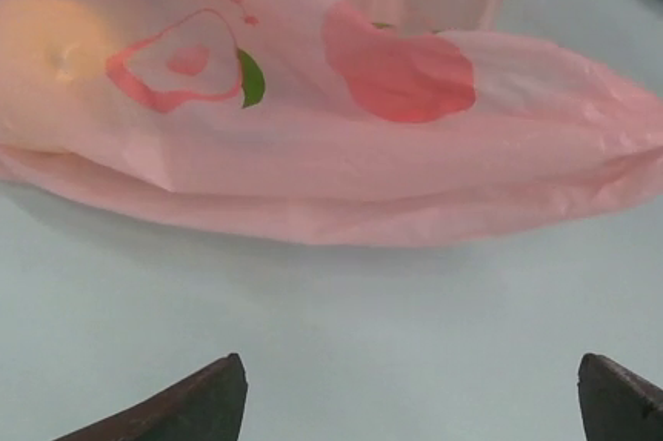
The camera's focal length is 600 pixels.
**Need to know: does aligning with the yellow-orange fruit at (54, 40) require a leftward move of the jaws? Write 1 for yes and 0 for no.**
1

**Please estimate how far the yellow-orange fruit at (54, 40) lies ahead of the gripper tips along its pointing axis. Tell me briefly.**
Around 0.230 meters to go.

